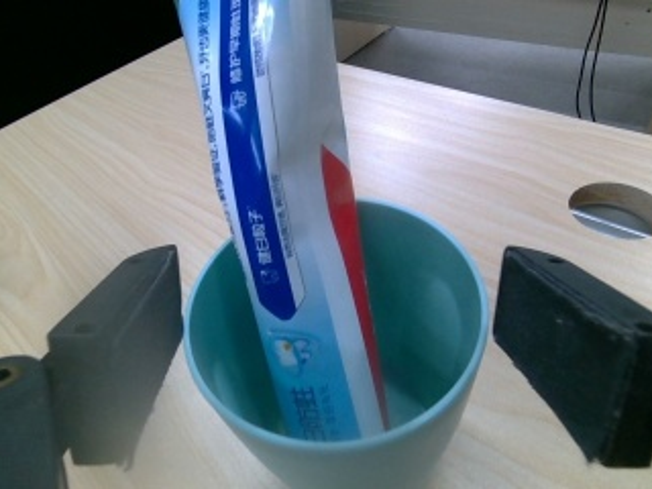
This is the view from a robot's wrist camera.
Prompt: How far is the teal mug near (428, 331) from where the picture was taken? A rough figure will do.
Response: 7 inches

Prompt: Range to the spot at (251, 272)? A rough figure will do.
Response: 5 inches

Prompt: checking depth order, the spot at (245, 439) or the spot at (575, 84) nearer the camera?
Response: the spot at (245, 439)

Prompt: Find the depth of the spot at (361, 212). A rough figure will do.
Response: 6 inches

